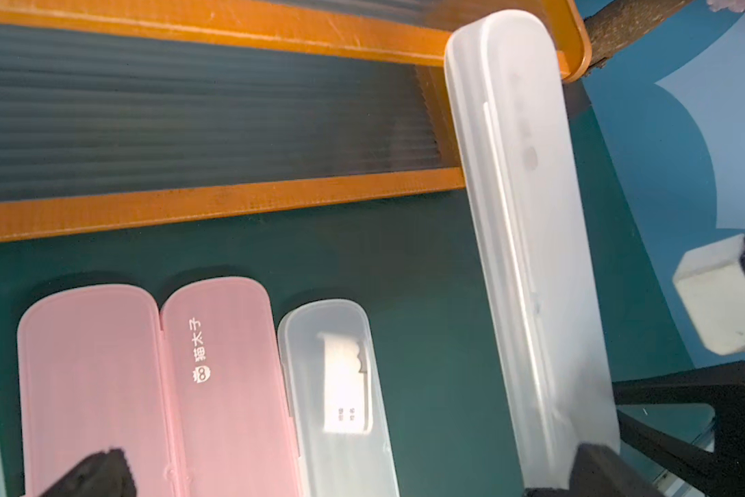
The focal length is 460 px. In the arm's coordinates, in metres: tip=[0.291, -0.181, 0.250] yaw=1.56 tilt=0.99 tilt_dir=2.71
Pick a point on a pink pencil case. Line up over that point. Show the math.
Pink pencil case: pixel (161, 384)
Spot straight below the gripper: (151, 418)
Offset right in the picture: about 0.004 m
Offset up in the picture: about 0.017 m
Picture right, in the arm's axes = (cos(yaw), sin(yaw)) = (cos(1.56), sin(1.56)) = (0.011, 1.000)
Picture up, in the arm's axes = (-sin(yaw), cos(yaw)) = (-1.000, 0.011)
Move = offset right * picture right + offset up * picture up = 0.004 * (0.011, 1.000) + 0.017 * (-1.000, 0.011) = (-0.017, 0.004) m
Target = tip + move = (0.291, -0.181) + (-0.017, 0.004) = (0.274, -0.177) m
Length of the move = sqrt((-0.017)^2 + 0.004^2) = 0.017 m
Lined up to begin with (within 0.02 m)? 0.017 < 0.02, so yes
